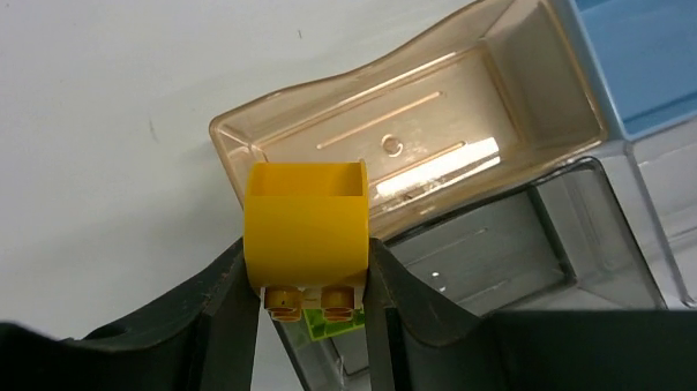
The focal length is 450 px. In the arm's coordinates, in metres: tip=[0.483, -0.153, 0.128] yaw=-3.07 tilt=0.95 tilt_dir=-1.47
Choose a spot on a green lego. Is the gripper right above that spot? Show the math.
Green lego: at (323, 331)
Spot straight below the gripper: (311, 245)
Error right in the picture ≈ 0.000 m
Error up in the picture ≈ -0.048 m
Picture right, in the arm's axes = (cos(yaw), sin(yaw)) = (cos(-3.07), sin(-3.07)) = (-0.997, -0.072)
Picture up, in the arm's axes = (-sin(yaw), cos(yaw)) = (0.072, -0.997)
Move = error right * picture right + error up * picture up = 0.000 * (-0.997, -0.072) + (-0.048) * (0.072, -0.997) = (-0.003, 0.048) m
Target = tip + move = (0.483, -0.153) + (-0.003, 0.048) = (0.480, -0.105) m
Length of the move = sqrt((-0.003)^2 + 0.048^2) = 0.048 m
Lined up (within 0.02 m)? 0.048 >= 0.02, so no
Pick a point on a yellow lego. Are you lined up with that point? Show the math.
Yellow lego: at (307, 228)
Spot straight below the gripper: (311, 245)
Error right in the picture ≈ 0.001 m
Error up in the picture ≈ 0.006 m
Picture right, in the arm's axes = (cos(yaw), sin(yaw)) = (cos(-3.07), sin(-3.07)) = (-0.997, -0.072)
Picture up, in the arm's axes = (-sin(yaw), cos(yaw)) = (0.072, -0.997)
Move = error right * picture right + error up * picture up = 0.001 * (-0.997, -0.072) + 0.006 * (0.072, -0.997) = (-0.001, -0.006) m
Target = tip + move = (0.483, -0.153) + (-0.001, -0.006) = (0.482, -0.159) m
Length of the move = sqrt((-0.001)^2 + (-0.006)^2) = 0.006 m
Lined up (within 0.02 m)? 0.006 < 0.02, so yes
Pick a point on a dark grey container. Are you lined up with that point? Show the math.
Dark grey container: at (501, 247)
Spot straight below the gripper: (311, 245)
Error right in the picture ≈ 0.100 m
Error up in the picture ≈ -0.006 m
Picture right, in the arm's axes = (cos(yaw), sin(yaw)) = (cos(-3.07), sin(-3.07)) = (-0.997, -0.072)
Picture up, in the arm's axes = (-sin(yaw), cos(yaw)) = (0.072, -0.997)
Move = error right * picture right + error up * picture up = 0.100 * (-0.997, -0.072) + (-0.006) * (0.072, -0.997) = (-0.100, -0.001) m
Target = tip + move = (0.483, -0.153) + (-0.100, -0.001) = (0.383, -0.154) m
Length of the move = sqrt((-0.100)^2 + (-0.001)^2) = 0.100 m
Lined up (within 0.02 m)? 0.100 >= 0.02, so no
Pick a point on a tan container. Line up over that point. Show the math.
Tan container: at (443, 96)
Spot straight below the gripper: (311, 245)
Error right in the picture ≈ 0.068 m
Error up in the picture ≈ 0.080 m
Picture right, in the arm's axes = (cos(yaw), sin(yaw)) = (cos(-3.07), sin(-3.07)) = (-0.997, -0.072)
Picture up, in the arm's axes = (-sin(yaw), cos(yaw)) = (0.072, -0.997)
Move = error right * picture right + error up * picture up = 0.068 * (-0.997, -0.072) + 0.080 * (0.072, -0.997) = (-0.062, -0.085) m
Target = tip + move = (0.483, -0.153) + (-0.062, -0.085) = (0.421, -0.238) m
Length of the move = sqrt((-0.062)^2 + (-0.085)^2) = 0.105 m
Lined up already (within 0.02 m)? 0.105 >= 0.02, so no
